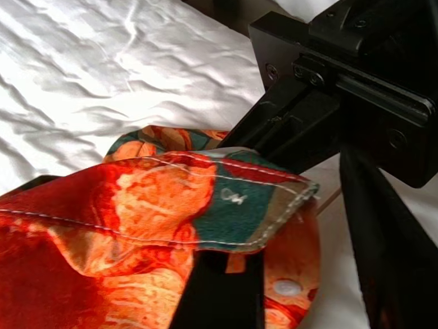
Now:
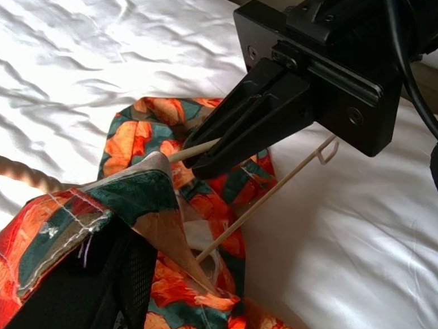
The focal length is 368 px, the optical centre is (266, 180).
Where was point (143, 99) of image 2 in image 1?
[151, 127]
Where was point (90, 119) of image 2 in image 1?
[95, 148]
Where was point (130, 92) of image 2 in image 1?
[137, 121]
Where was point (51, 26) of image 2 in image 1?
[59, 51]
